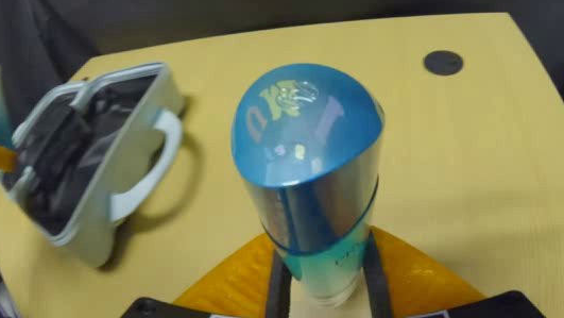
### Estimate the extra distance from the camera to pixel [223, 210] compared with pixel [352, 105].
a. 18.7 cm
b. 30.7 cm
b

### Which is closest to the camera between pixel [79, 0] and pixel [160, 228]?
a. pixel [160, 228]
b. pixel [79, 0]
a

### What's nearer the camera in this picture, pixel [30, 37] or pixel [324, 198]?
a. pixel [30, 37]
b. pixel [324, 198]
b

